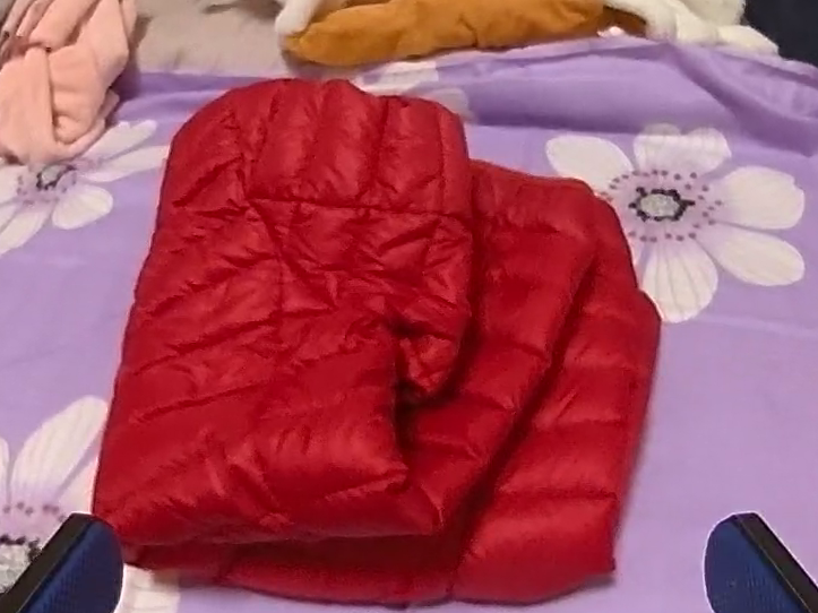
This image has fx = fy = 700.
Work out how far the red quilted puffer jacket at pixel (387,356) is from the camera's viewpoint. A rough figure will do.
27 centimetres
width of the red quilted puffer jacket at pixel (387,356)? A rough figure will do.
26 centimetres
